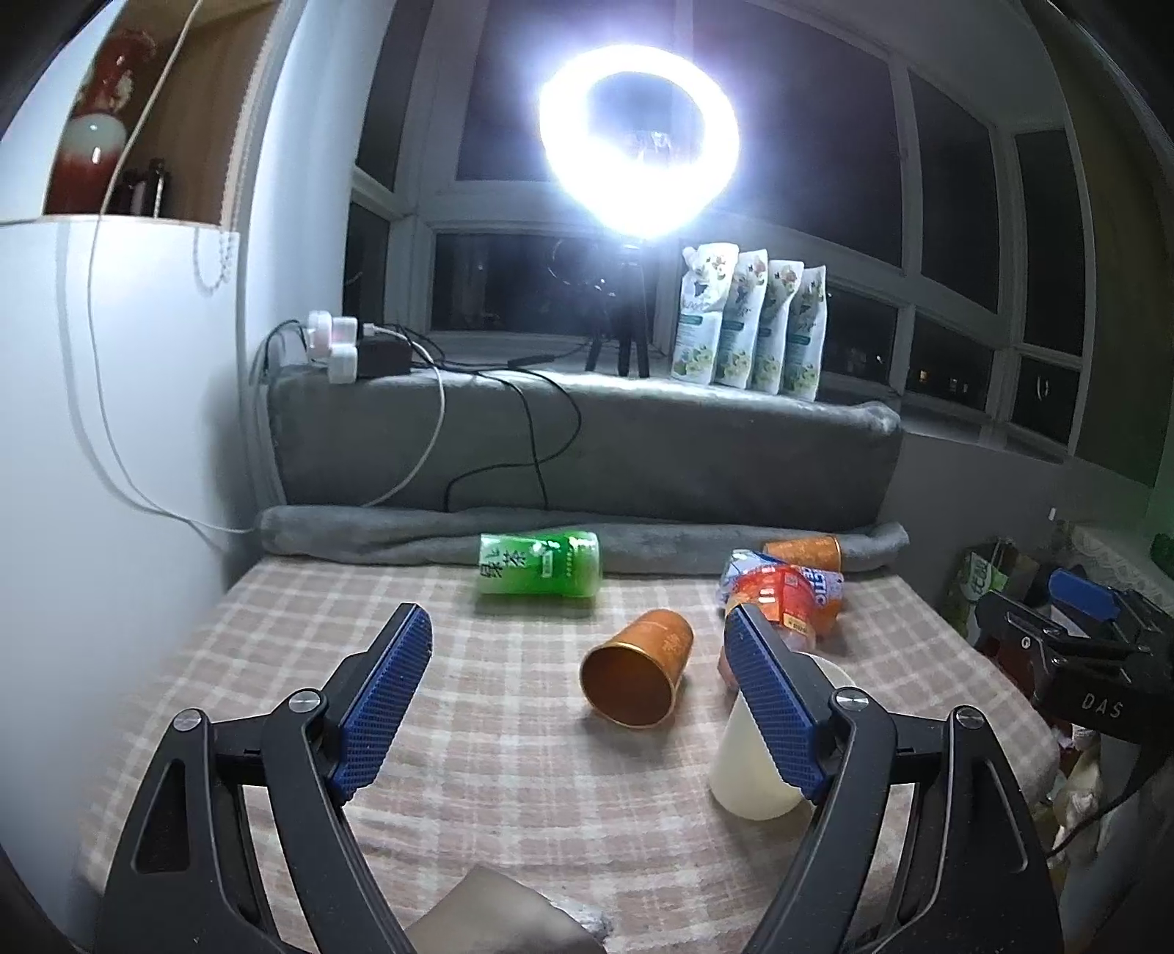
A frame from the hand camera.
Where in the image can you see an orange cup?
(639, 679)
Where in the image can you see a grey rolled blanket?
(661, 544)
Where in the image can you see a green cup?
(540, 563)
